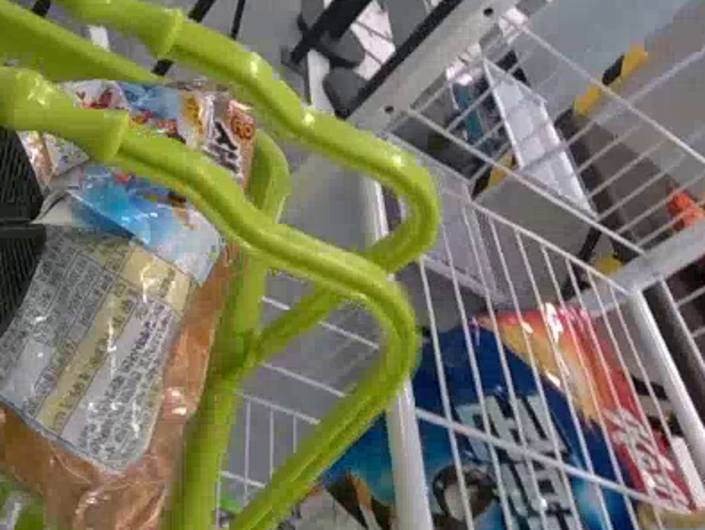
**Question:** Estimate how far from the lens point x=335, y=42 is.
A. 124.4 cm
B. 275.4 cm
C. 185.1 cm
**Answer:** B.

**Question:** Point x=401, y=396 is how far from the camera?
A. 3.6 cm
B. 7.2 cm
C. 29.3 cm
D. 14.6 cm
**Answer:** C.

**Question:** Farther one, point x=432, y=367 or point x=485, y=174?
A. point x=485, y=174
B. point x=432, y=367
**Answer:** A.

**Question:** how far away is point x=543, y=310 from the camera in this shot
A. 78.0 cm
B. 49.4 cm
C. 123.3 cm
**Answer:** B.

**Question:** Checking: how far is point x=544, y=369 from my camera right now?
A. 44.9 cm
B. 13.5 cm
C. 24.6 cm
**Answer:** A.

